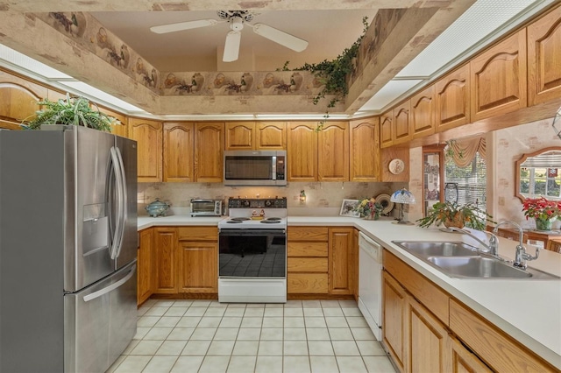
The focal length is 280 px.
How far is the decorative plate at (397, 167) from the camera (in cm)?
334.4
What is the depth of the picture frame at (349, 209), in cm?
367.2
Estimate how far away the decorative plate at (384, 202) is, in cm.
366.2
